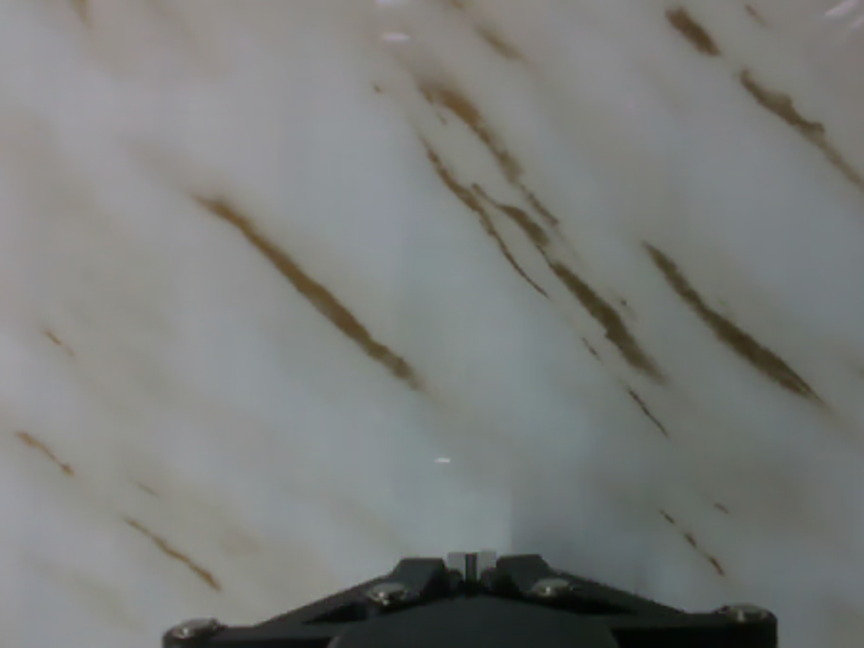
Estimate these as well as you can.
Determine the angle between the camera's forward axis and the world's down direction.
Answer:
7 deg
